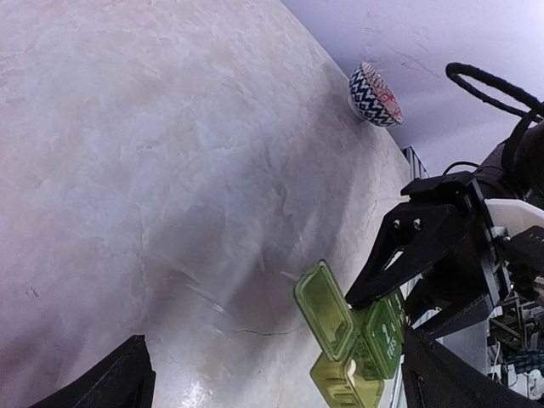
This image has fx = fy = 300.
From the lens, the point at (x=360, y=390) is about 118 mm away.
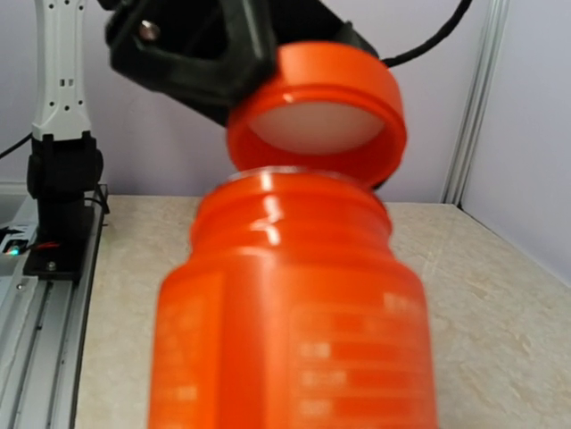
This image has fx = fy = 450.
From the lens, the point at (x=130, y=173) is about 791 mm away.
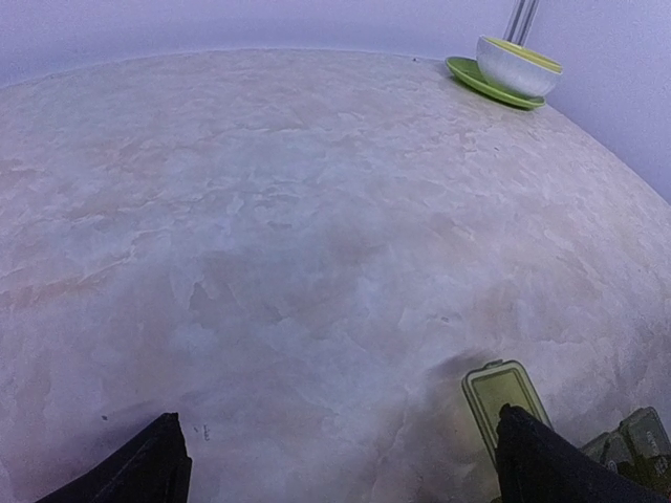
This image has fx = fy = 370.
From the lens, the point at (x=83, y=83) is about 280 mm away.
